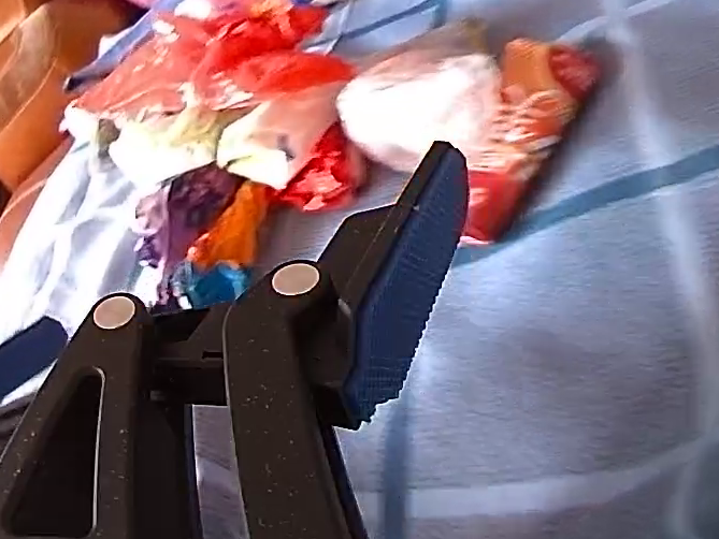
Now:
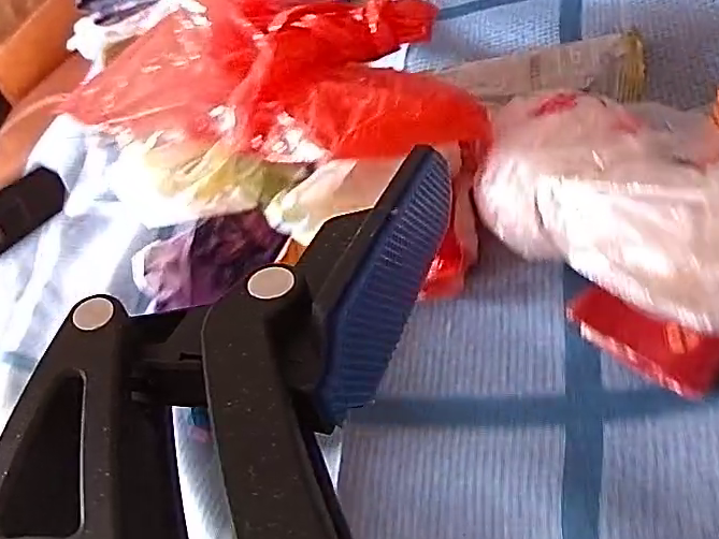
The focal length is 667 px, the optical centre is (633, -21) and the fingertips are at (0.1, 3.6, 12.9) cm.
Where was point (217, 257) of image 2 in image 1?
[187, 202]
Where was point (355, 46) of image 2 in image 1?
[272, 39]
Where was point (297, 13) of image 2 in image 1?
[235, 24]
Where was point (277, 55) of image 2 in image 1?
[221, 49]
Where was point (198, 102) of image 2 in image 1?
[170, 83]
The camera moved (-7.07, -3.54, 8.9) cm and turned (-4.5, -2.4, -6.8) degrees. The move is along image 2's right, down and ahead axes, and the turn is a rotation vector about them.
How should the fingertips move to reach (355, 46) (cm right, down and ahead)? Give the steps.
Match in image 1: (272, 39)
Lens distortion: large, but it mostly cancels out here
With the camera's turn undone = (272, 39) rotated by (4.5, 2.4, 6.8) degrees = (306, -55)
Parallax in y = -55 − 46 = -101 px
Pixels from centre = -55 − (-21) = -34 px
Depth = (focal length × move down − pixels from centre × move ahead) ÷ parallax = (667 × (-3.54) − (-34) × 8.9) ÷ (-101) = (-2361.18 − (-302.6)) ÷ (-101) = -2058.58 ÷ (-101) = 20.4 cm
Right of the camera ≈ -9.1 cm
Down from the camera ≈ 2.2 cm
Offset = (right, down, depth) − fingertips = (-9.1, 2.2, 20.4) − (0.1, 3.6, 12.9) = (-9.2, -1.4, 7.5) cm
Would closing now pinch that exact spot? no
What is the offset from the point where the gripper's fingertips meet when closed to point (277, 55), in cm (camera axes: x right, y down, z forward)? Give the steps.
Match in image 1: (221, 49)
Lens distortion: large, but it mostly cancels out here
With the camera's turn undone = (221, 49) rotated by (4.5, 2.4, 6.8) degrees = (257, -51)
Parallax in y = -51 − 55 = -106 px
Pixels from centre = -51 − (-21) = -30 px
Depth = (focal length × move down − pixels from centre × move ahead) ÷ parallax = (667 × (-3.54) − (-30) × 8.9) ÷ (-106) = (-2361.18 − (-267)) ÷ (-106) = -2094.18 ÷ (-106) = 19.8 cm
Right of the camera ≈ -11.9 cm
Down from the camera ≈ 2.5 cm
Offset = (right, down, depth) − fingertips = (-11.9, 2.5, 19.8) − (0.1, 3.6, 12.9) = (-12.0, -1.1, 6.9) cm
Would closing now pinch that exact spot? no
